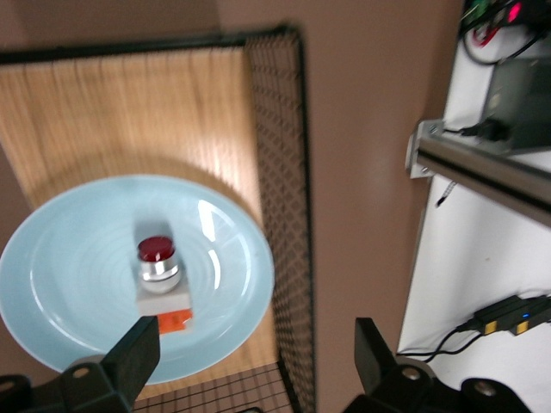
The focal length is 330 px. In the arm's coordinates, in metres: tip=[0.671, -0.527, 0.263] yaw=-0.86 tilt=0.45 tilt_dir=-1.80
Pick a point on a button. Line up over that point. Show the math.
Button: at (159, 274)
Going straight down, the gripper lands at: (227, 239)
Error right in the image ≈ -0.050 m
Error up in the image ≈ -0.007 m
Image right, in the arm's axes = (cos(yaw), sin(yaw)) = (cos(-0.86), sin(-0.86)) = (0.652, -0.758)
Image up, in the arm's axes = (-sin(yaw), cos(yaw)) = (0.758, 0.652)
Move = error right · image right + error up · image up = -0.050 · (0.652, -0.758) + (-0.007) · (0.758, 0.652) = (-0.038, 0.033) m
Target = tip + move = (0.671, -0.527) + (-0.038, 0.033) = (0.633, -0.494) m
Distance to move = √((-0.038)² + 0.033²) = 0.050 m
Lined up before the move (within 0.02 m)? 0.050 ≥ 0.02, so no
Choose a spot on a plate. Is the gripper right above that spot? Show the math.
Plate: at (70, 285)
Going straight down, the gripper lands at: (227, 239)
Error right in the image ≈ -0.115 m
Error up in the image ≈ -0.021 m
Image right, in the arm's axes = (cos(yaw), sin(yaw)) = (cos(-0.86), sin(-0.86)) = (0.652, -0.758)
Image up, in the arm's axes = (-sin(yaw), cos(yaw)) = (0.758, 0.652)
Move = error right · image right + error up · image up = -0.115 · (0.652, -0.758) + (-0.021) · (0.758, 0.652) = (-0.091, 0.073) m
Target = tip + move = (0.671, -0.527) + (-0.091, 0.073) = (0.580, -0.454) m
Distance to move = √((-0.091)² + 0.073²) = 0.117 m
Lined up (within 0.02 m)? 0.117 ≥ 0.02, so no
